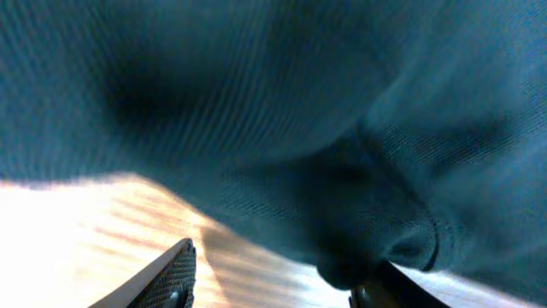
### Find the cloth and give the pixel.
(255,102)

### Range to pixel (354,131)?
About 0.097 m

